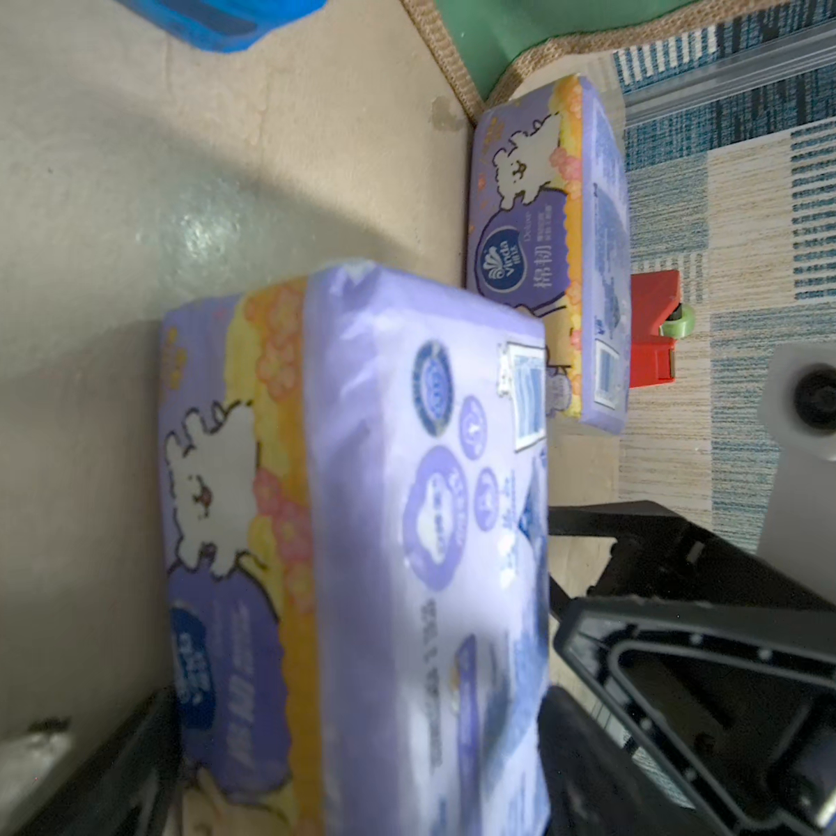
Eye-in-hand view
the cartoon-print pack at [549, 224] alignment move from the gripper axis:
2.8 inches right / 2.6 inches up.
the cartoon-print pack at [549, 224] camera distance:
7.1 inches.
